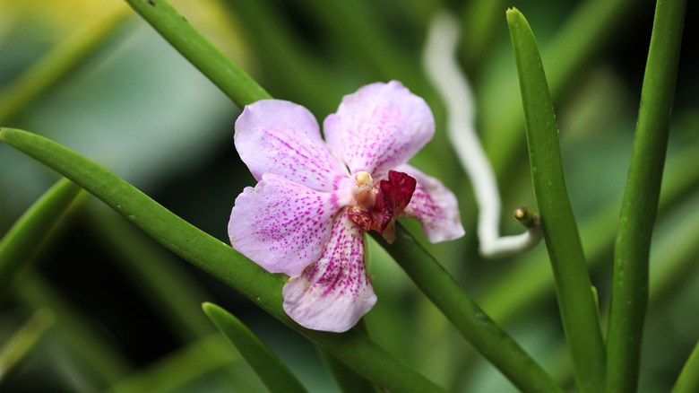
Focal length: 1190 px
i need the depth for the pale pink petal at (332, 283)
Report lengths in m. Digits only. 0.254
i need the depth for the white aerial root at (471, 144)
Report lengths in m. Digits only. 0.367
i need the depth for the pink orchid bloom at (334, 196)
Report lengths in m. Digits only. 0.257
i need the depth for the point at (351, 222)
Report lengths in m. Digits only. 0.257
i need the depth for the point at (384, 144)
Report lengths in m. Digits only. 0.264
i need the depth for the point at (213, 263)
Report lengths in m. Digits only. 0.247
